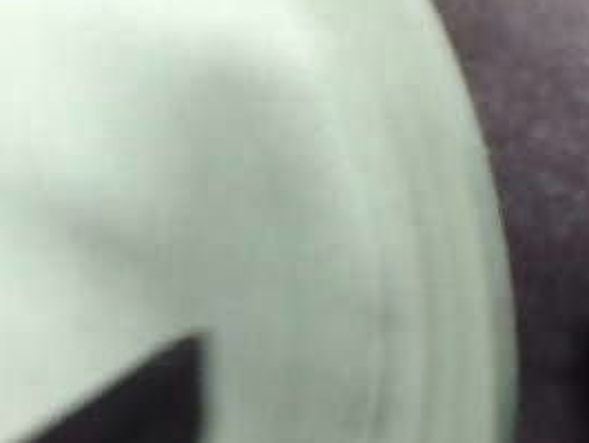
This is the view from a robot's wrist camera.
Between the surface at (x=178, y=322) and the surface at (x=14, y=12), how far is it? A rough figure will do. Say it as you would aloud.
six centimetres
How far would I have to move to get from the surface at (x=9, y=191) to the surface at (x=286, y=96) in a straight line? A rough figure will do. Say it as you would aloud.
six centimetres
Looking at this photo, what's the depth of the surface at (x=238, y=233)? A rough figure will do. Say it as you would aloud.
fifteen centimetres
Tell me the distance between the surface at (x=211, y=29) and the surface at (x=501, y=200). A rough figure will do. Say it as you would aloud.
five centimetres
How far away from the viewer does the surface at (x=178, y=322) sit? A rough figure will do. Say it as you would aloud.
sixteen centimetres
